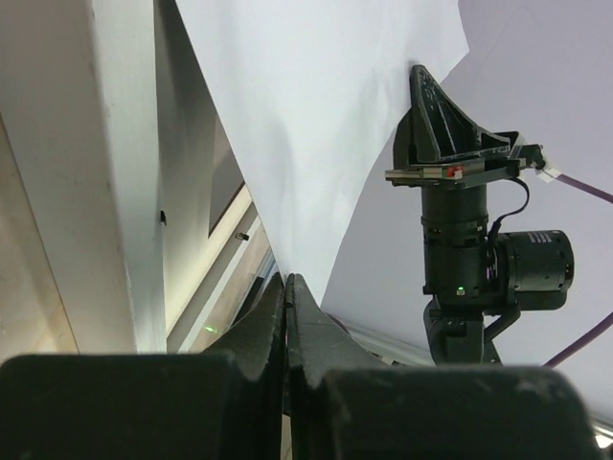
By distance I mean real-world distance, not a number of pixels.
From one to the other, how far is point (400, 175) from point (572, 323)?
54.1 centimetres

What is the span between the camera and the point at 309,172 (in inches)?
7.18

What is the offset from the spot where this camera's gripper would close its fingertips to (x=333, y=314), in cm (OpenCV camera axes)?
(6.2, 15.7, 71.6)

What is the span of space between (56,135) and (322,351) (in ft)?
0.220

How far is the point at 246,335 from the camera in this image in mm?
88

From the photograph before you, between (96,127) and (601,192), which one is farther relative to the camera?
(601,192)

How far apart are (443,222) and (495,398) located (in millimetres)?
364

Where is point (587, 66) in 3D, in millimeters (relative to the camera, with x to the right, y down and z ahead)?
(330, -192, 498)

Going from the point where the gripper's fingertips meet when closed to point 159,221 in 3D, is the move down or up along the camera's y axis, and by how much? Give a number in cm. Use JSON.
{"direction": "up", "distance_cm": 2.2}

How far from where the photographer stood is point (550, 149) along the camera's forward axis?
1.851ft

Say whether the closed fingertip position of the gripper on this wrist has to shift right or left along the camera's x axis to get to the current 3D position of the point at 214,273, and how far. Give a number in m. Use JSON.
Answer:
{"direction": "left", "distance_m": 0.041}

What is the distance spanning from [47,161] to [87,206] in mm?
12

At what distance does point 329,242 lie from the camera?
0.661 feet

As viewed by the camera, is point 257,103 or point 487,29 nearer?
point 257,103

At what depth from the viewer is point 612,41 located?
0.479 m

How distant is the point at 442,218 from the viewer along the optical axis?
0.379m

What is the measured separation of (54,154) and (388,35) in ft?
0.808

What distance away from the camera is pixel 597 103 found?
1.702 feet

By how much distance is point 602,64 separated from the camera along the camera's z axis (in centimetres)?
49.3

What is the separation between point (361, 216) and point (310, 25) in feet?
1.785

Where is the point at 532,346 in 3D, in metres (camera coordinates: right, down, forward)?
(0.408, 0.211, 0.765)

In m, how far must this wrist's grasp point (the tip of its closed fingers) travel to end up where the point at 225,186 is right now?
0.089

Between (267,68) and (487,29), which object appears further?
(487,29)

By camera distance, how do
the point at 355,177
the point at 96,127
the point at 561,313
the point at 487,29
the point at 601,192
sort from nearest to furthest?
the point at 96,127, the point at 355,177, the point at 487,29, the point at 601,192, the point at 561,313

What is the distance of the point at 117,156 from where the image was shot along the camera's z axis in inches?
3.23

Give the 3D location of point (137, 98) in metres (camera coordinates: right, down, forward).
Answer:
(-0.035, -0.027, 0.082)

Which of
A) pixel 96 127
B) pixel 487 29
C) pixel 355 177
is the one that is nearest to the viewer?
pixel 96 127
